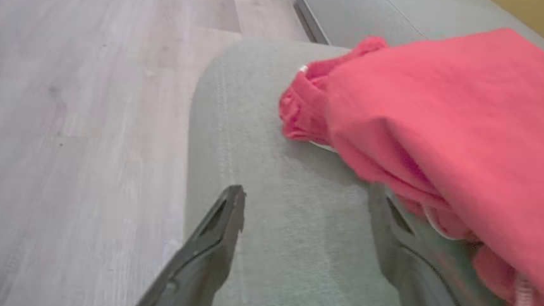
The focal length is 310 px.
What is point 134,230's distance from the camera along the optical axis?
23.92 inches

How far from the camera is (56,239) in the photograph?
0.573 m

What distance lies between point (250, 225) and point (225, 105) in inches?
6.08

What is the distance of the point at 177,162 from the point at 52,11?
80.8 centimetres

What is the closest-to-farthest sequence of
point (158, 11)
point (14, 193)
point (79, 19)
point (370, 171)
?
1. point (370, 171)
2. point (14, 193)
3. point (79, 19)
4. point (158, 11)

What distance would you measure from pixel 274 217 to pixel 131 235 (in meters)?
0.458

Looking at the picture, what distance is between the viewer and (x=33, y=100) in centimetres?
79.2

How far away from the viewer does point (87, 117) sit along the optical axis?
0.786 m

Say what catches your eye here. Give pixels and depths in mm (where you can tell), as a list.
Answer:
- red clothing (469,155)
- seat (292,294): 190 mm

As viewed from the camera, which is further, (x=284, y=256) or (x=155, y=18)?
(x=155, y=18)

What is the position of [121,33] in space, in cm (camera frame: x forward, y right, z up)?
(108.1, -49.7, 39.7)

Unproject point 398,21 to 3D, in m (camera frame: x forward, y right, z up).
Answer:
(0.712, 0.300, 0.312)

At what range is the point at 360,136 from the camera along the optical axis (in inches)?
6.41

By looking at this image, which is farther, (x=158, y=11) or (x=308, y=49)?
(x=158, y=11)

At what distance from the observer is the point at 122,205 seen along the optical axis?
0.640 meters

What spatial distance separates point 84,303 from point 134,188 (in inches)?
8.81

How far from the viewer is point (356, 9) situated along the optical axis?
891mm

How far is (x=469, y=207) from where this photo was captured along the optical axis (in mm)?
138
